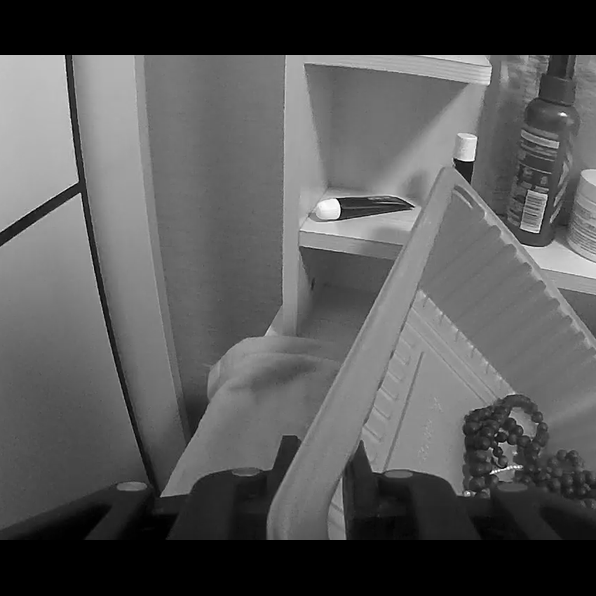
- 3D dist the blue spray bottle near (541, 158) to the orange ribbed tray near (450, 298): 129 millimetres.
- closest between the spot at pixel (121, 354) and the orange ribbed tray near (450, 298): The orange ribbed tray near (450, 298).
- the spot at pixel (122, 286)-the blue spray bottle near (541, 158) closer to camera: The blue spray bottle near (541, 158).
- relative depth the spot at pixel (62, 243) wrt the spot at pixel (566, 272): 72 millimetres.
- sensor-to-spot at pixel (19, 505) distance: 407 millimetres.
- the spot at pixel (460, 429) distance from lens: 290 millimetres.
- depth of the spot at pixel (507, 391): 341 millimetres.
